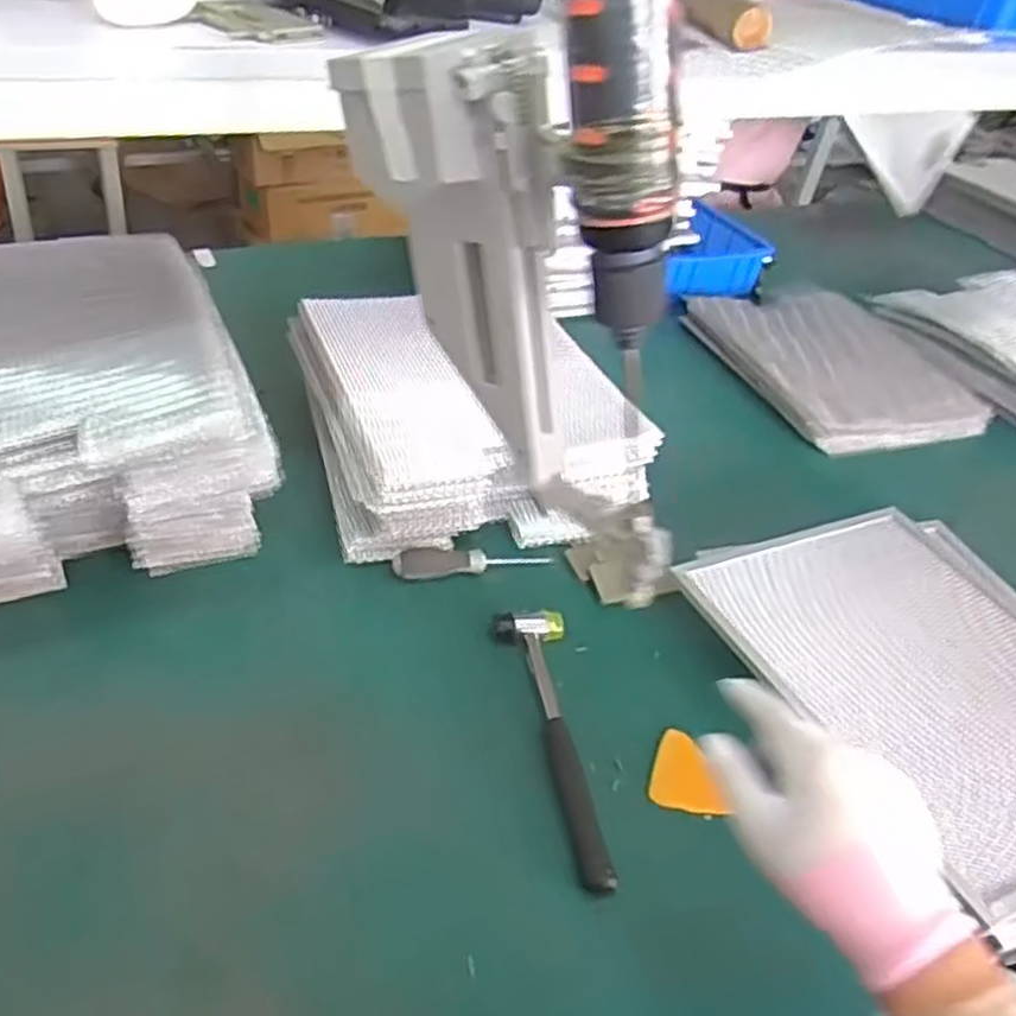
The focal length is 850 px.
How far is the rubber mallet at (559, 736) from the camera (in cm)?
67.6
